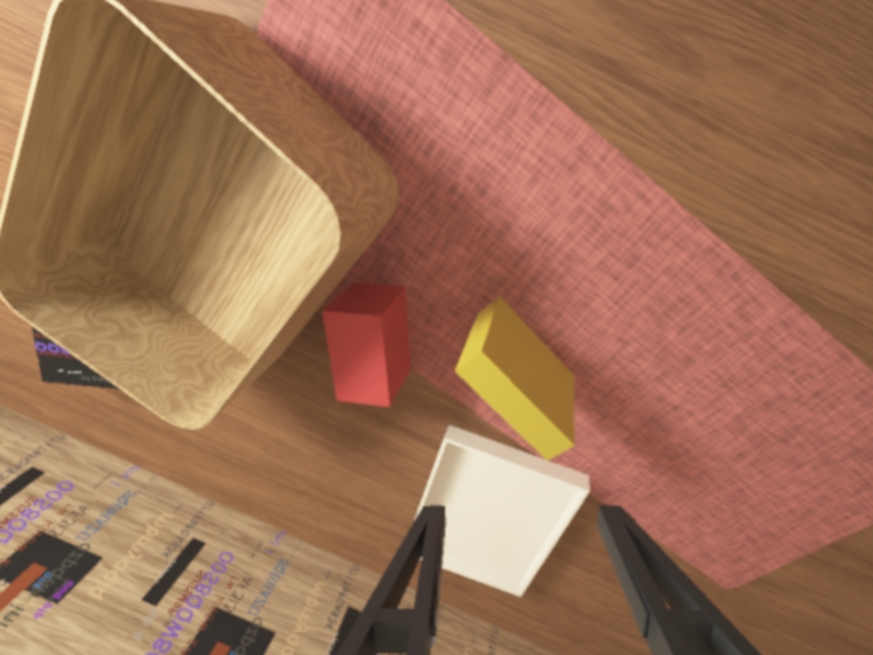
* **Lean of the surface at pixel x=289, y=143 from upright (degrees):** 0 degrees
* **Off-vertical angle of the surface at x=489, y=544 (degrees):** 90 degrees
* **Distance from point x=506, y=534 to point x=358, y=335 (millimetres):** 268mm
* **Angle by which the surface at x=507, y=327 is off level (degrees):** 90 degrees
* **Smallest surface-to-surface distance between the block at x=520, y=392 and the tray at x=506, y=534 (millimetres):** 71mm
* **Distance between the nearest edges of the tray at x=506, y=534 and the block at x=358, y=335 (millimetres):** 63mm
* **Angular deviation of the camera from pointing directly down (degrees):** 30 degrees
